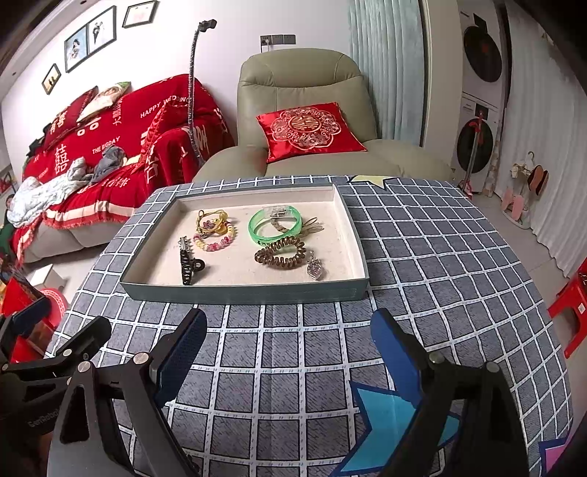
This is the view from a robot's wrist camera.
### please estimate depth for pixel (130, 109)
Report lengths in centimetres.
107.1 cm.

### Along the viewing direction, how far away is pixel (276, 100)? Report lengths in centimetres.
100.9 cm.

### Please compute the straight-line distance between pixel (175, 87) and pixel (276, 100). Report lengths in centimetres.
75.8 cm.

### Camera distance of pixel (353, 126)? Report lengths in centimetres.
105.0 cm.

